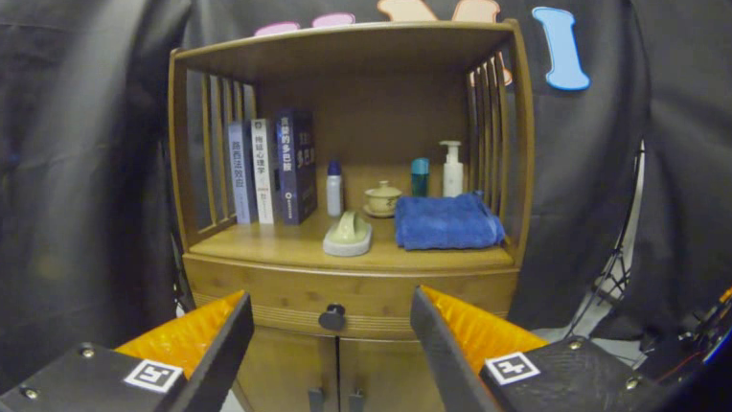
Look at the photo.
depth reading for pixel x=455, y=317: 125 millimeters.
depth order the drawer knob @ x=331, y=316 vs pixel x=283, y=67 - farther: Pixel x=283, y=67.
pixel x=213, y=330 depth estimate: 104 millimeters.
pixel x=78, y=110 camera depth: 433 millimeters.
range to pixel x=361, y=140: 752 millimeters.
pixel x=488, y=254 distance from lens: 464 millimeters.
